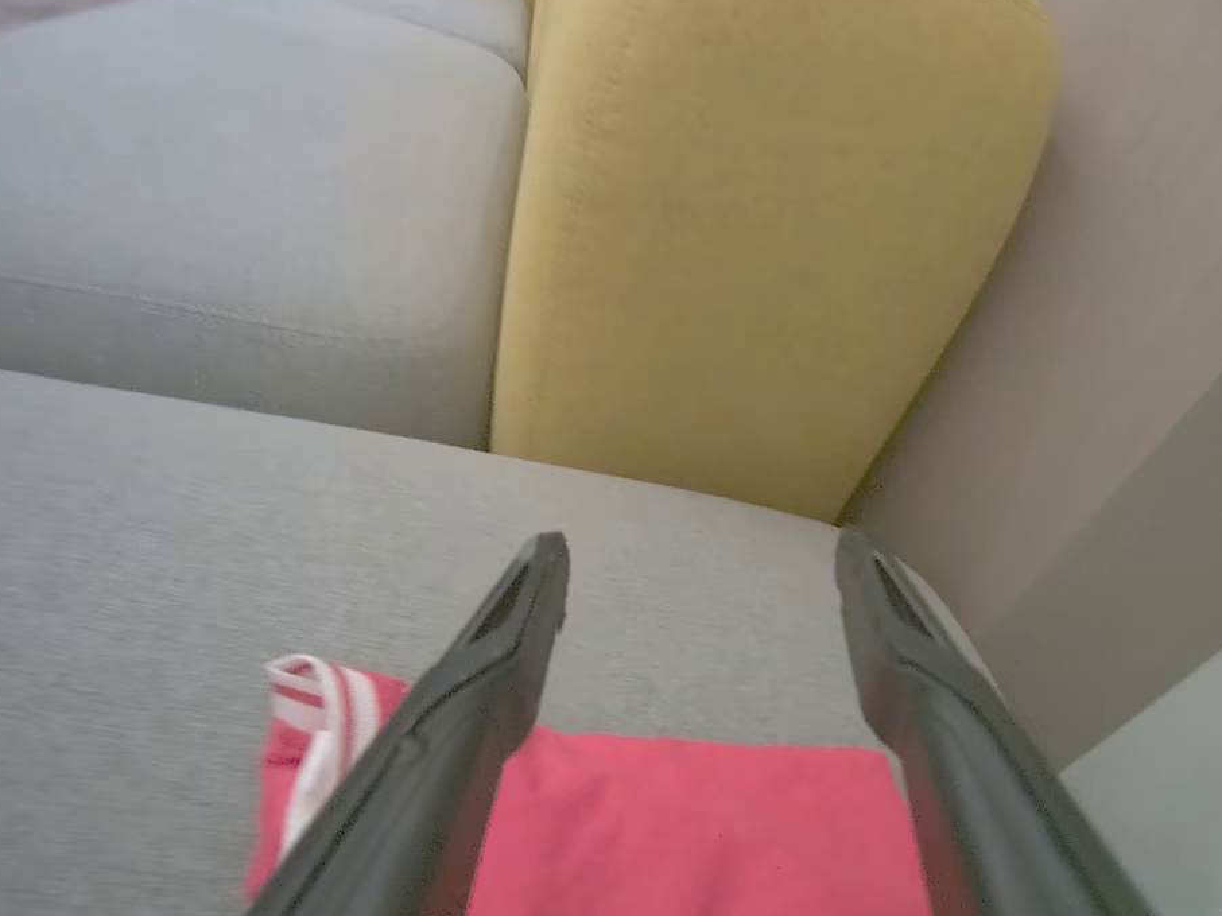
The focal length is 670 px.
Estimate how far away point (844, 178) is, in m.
0.384
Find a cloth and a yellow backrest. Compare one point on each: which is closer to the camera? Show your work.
Cloth: at (652, 833), depth: about 19.6 cm
Yellow backrest: at (790, 105), depth: about 35.5 cm
Depths: 19.6 < 35.5
Closer: cloth
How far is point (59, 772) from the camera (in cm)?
18.3
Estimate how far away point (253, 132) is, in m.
0.580
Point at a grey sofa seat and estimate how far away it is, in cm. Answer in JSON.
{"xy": [173, 193], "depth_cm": 47.5}
